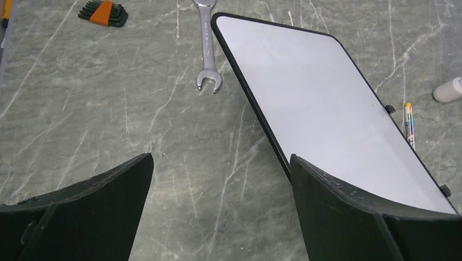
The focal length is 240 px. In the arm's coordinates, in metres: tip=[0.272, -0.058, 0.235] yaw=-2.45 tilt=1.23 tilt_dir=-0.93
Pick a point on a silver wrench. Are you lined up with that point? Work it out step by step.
Silver wrench: at (206, 46)
Going straight down, the gripper lands at: (207, 191)
Offset right in the picture ≈ -0.014 m
Offset up in the picture ≈ 0.253 m
Picture right, in the arm's axes = (cos(yaw), sin(yaw)) = (cos(-2.45), sin(-2.45)) = (-0.770, -0.638)
Picture up, in the arm's axes = (-sin(yaw), cos(yaw)) = (0.638, -0.770)
Move = offset right × picture right + offset up × picture up = -0.014 × (-0.770, -0.638) + 0.253 × (0.638, -0.770) = (0.172, -0.186) m
New position = tip + move = (0.272, -0.058) + (0.172, -0.186) = (0.444, -0.244) m
Distance to move = √(0.172² + (-0.186)²) = 0.253 m
Lined up (within 0.02 m)? 0.253 ≥ 0.02, so no
